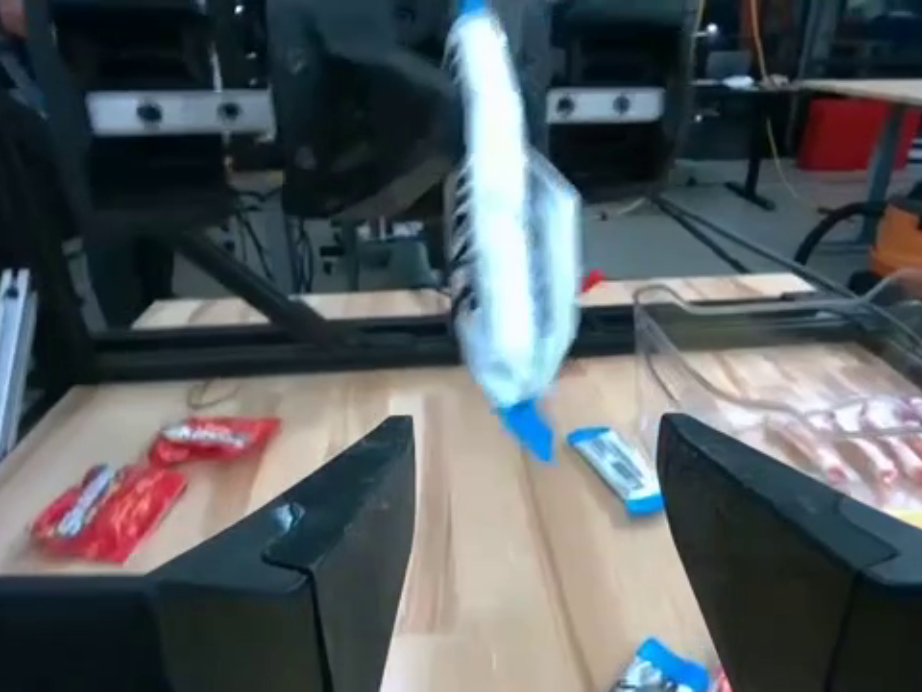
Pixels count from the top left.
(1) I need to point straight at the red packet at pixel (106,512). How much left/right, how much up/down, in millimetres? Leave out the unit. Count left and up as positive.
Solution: [+250, -179]
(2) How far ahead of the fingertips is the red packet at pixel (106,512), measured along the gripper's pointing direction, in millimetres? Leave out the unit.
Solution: 226
